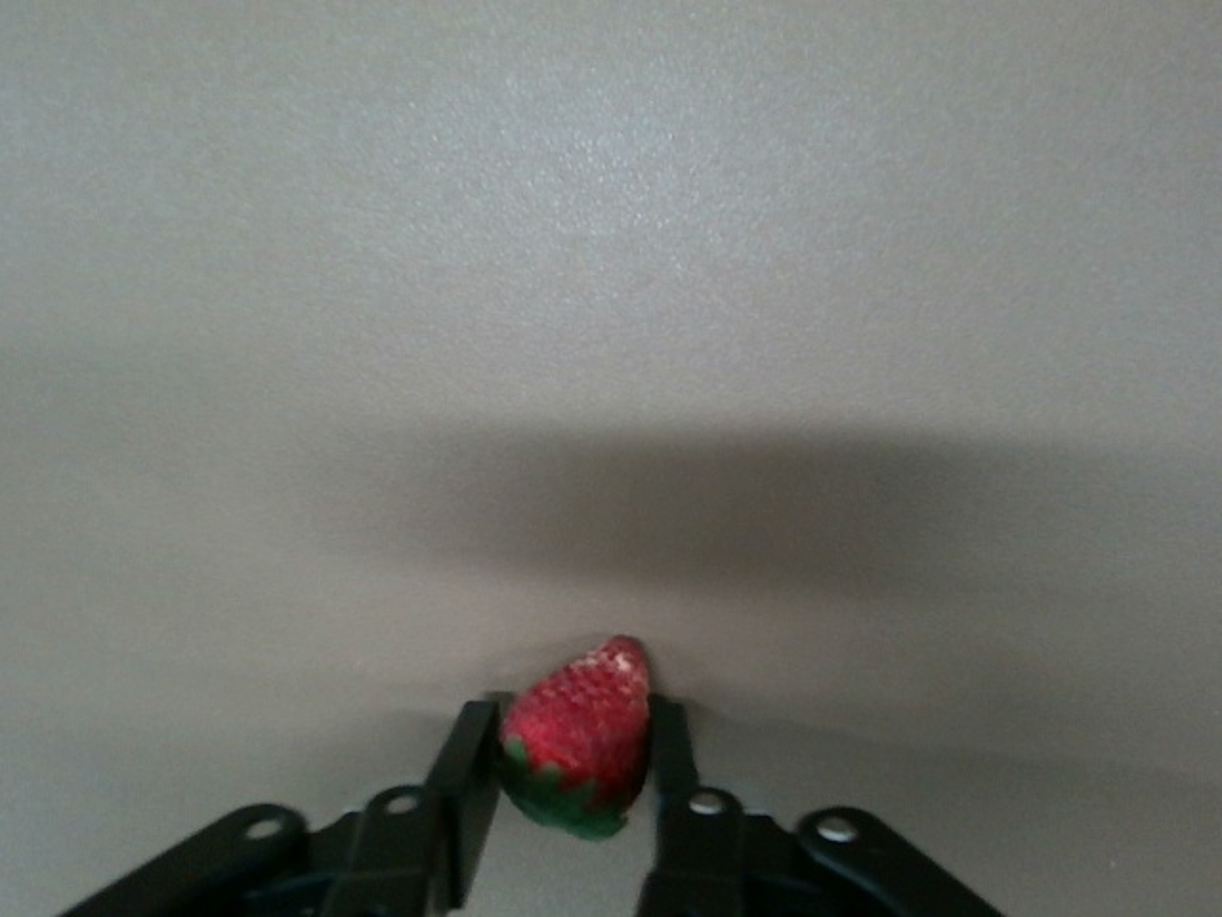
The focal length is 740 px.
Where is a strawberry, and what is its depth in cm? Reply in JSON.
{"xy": [575, 734], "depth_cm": 13.8}
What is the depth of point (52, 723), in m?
0.17
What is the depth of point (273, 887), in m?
0.10
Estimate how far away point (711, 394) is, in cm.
14.2
